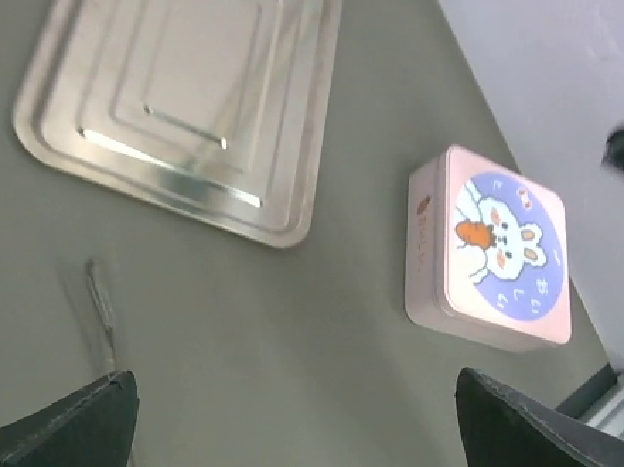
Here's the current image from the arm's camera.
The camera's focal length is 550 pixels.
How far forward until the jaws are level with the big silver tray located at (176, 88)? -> 39.1 cm.
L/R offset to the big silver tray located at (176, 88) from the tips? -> 10.9 cm left.
